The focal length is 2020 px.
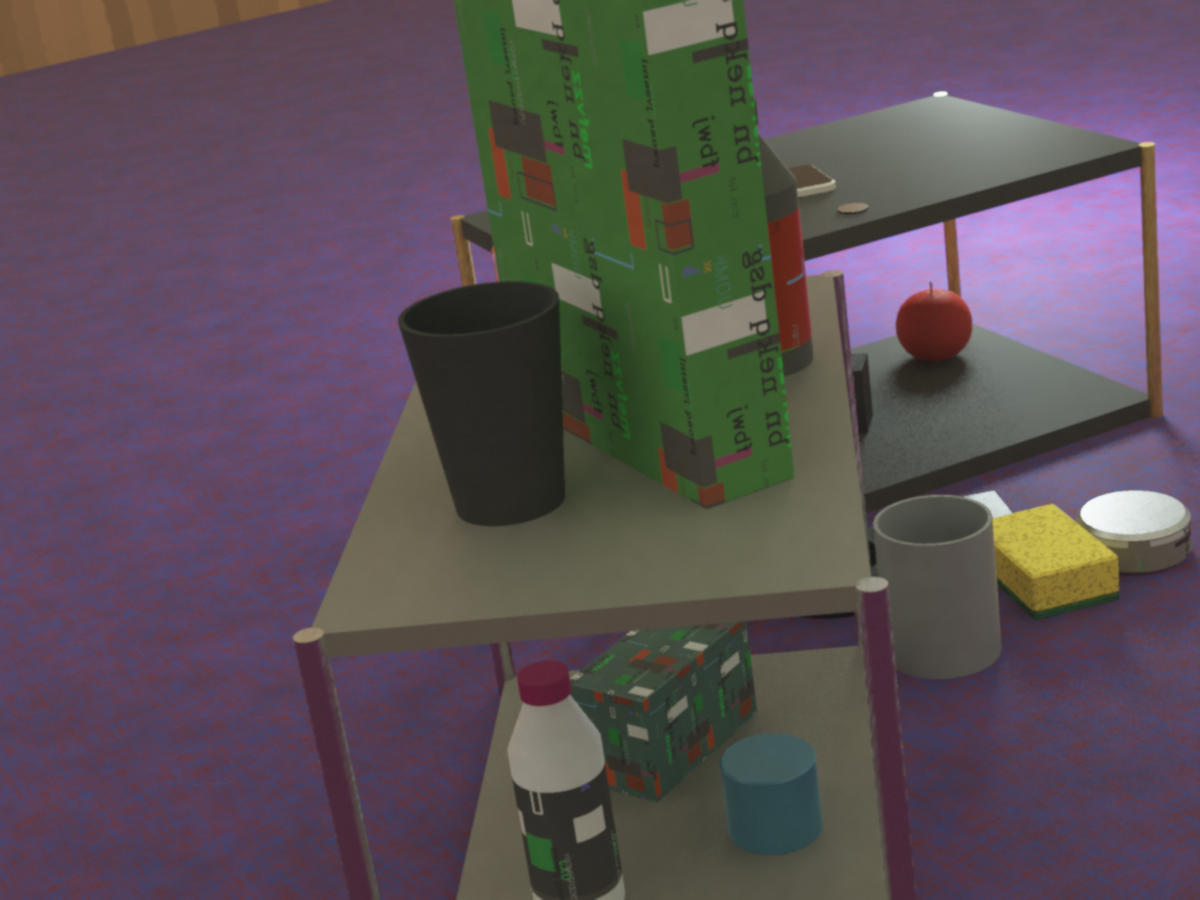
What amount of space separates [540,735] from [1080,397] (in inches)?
32.96

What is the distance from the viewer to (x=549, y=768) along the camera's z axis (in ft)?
3.763

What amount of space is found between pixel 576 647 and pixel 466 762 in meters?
0.169

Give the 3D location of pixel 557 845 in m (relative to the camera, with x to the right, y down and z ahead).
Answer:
(-0.025, 0.229, 1.167)

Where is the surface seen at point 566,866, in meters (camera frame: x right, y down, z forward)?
(-0.019, 0.242, 1.172)

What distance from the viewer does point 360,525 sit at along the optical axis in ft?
3.489

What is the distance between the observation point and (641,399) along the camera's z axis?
41.29 inches

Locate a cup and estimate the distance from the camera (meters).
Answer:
[493, 396], 1.002 meters

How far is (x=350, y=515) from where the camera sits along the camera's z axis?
6.015 feet

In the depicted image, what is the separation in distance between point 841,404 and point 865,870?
285 mm

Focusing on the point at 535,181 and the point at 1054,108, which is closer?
the point at 535,181

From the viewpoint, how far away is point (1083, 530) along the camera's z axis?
4.996 feet

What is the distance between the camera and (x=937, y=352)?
6.283 ft

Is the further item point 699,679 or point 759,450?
point 699,679

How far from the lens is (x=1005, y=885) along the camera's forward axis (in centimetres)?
118.9

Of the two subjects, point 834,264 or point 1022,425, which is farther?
point 834,264

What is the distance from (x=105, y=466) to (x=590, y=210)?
112.3 centimetres

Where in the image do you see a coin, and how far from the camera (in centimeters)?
(852,208), 163.9 centimeters

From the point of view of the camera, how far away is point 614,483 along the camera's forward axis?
3.509 feet
